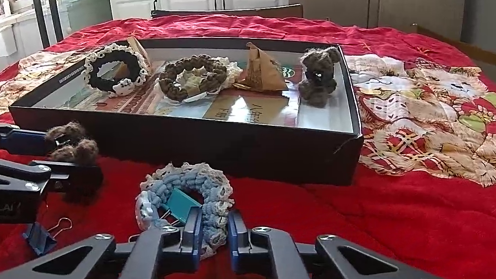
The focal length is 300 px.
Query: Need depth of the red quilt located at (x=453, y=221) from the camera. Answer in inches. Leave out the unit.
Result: 5.8
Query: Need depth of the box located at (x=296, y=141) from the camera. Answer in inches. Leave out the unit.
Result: 7.1
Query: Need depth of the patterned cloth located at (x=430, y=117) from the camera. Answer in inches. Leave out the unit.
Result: 10.1
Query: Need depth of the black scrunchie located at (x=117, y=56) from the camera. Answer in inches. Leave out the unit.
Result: 12.8
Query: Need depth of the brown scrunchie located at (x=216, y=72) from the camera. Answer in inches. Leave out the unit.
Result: 11.7
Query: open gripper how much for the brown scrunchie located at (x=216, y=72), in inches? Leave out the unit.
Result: 2.7
